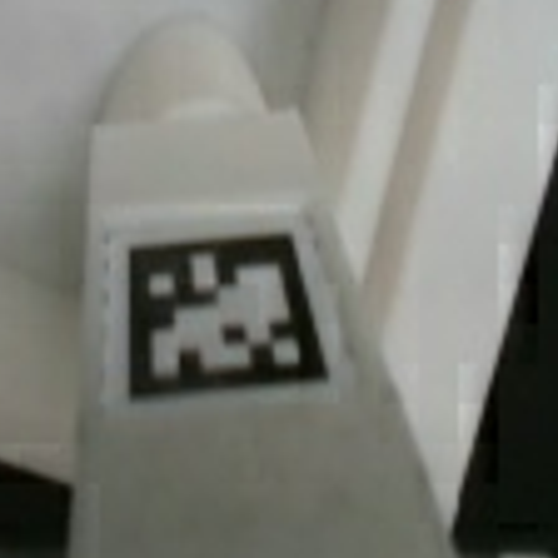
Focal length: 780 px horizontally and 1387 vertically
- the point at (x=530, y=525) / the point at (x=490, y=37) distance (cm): 8.5
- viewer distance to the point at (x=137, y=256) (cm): 8.6
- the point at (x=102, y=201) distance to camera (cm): 9.2
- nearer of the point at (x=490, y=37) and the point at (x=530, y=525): point at (x=490, y=37)
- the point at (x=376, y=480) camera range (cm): 7.1
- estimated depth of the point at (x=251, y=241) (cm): 8.9
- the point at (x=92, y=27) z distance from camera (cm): 13.6
